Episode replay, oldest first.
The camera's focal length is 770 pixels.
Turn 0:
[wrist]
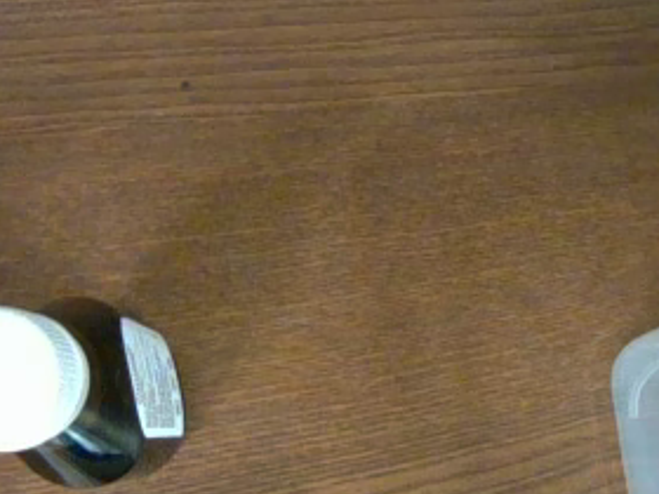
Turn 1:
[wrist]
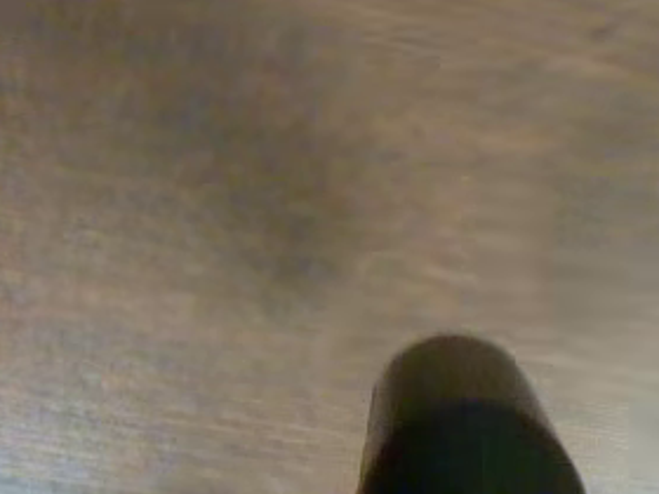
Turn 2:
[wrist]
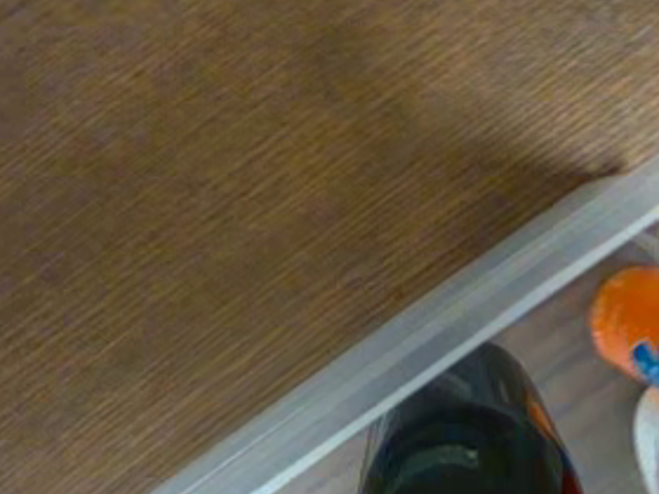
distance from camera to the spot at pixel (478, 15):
194 mm
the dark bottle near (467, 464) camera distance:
93 mm
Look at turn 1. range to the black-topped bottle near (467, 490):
88 mm
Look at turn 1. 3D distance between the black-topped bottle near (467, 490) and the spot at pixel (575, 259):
123 mm
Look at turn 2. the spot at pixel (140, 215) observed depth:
205 mm
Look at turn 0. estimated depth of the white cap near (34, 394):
172 mm
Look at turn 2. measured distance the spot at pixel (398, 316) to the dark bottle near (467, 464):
107 mm
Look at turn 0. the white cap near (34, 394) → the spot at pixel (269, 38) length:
181 mm
